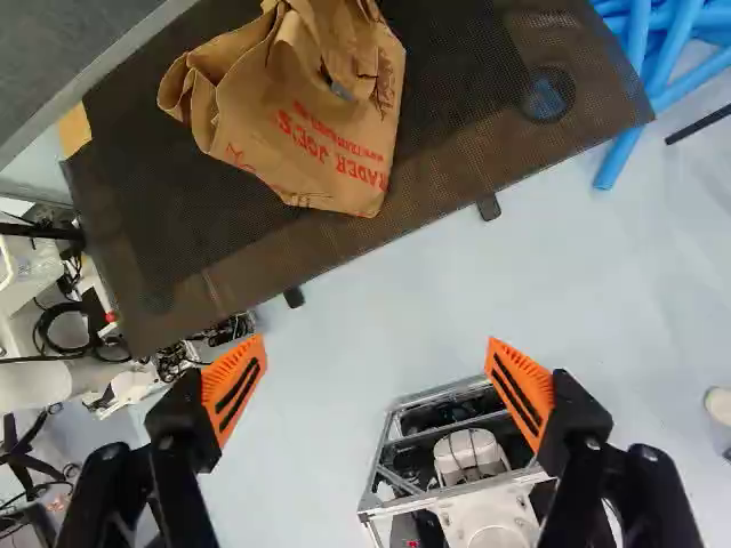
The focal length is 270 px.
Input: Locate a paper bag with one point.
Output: <296, 144>
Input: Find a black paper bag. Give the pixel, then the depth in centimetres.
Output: I'd need a view that shows the black paper bag, and this one doesn't.
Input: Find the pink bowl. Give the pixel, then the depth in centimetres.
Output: I don't see a pink bowl.
